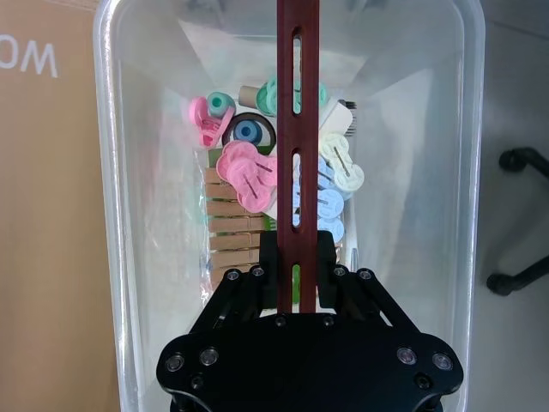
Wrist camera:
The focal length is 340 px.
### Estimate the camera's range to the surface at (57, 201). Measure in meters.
I'd say 0.428 meters.

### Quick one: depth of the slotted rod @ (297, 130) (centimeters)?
15.5 centimeters from the camera.

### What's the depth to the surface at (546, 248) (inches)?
I'd estimate 42.4 inches.

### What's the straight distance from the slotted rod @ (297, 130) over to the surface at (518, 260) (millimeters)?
Estimated: 1237 millimeters.

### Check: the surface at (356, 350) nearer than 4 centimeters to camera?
no

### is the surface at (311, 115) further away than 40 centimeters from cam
no

